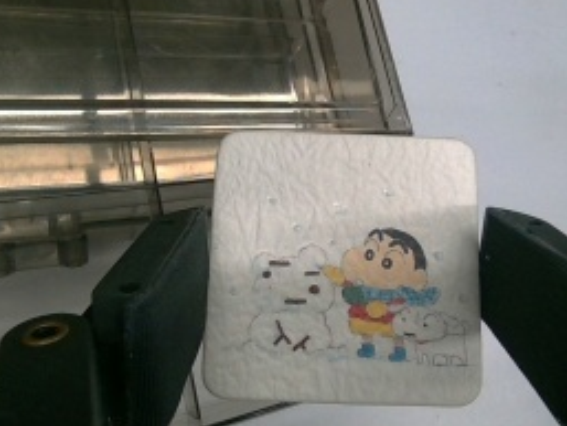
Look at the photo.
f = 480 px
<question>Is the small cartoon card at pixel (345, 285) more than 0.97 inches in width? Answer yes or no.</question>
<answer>yes</answer>
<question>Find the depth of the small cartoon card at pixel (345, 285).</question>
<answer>It's roughly 3.4 inches from the lens.</answer>
